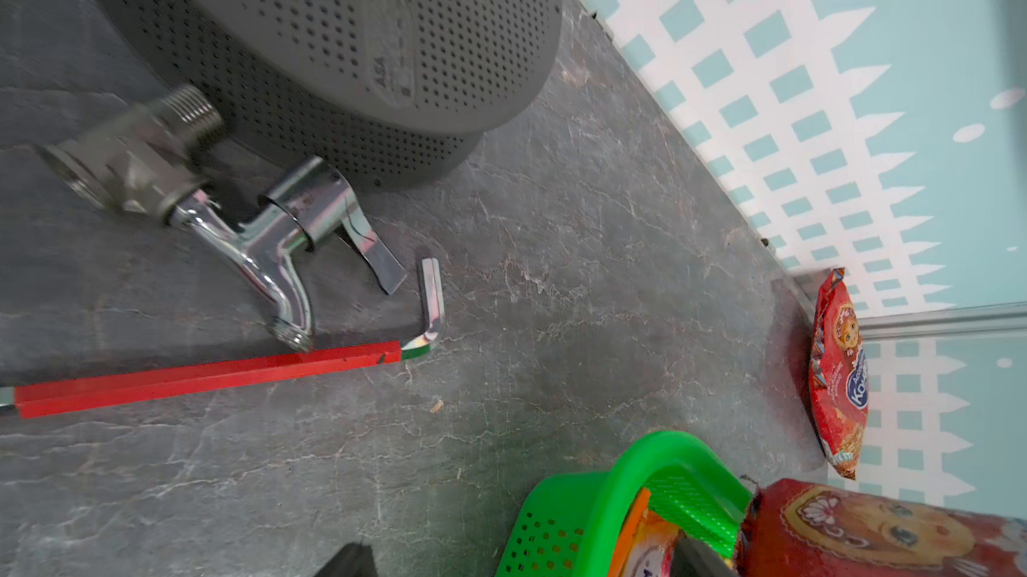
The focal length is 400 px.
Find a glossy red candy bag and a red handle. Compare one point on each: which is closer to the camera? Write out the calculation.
Glossy red candy bag: at (837, 311), depth ~ 60.8 cm
Red handle: at (81, 394), depth ~ 13.4 cm
Comparison: 13.4 < 60.8
Closer to the camera: red handle
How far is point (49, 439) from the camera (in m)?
0.136
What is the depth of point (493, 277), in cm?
25.9
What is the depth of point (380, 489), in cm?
20.3
